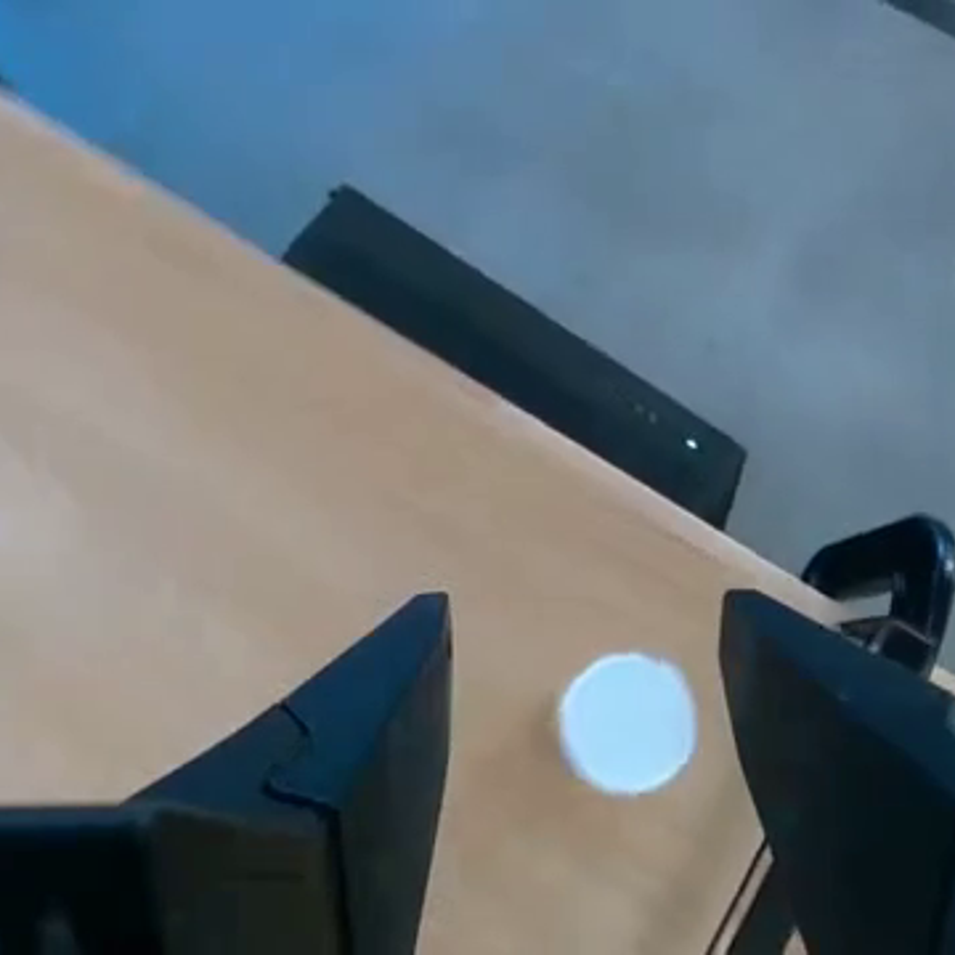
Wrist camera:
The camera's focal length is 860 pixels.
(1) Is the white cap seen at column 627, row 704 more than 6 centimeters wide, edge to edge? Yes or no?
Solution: No
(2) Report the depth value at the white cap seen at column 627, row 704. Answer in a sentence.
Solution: Seen from the camera, the white cap seen at column 627, row 704 lies at a depth of 16.9 centimeters.
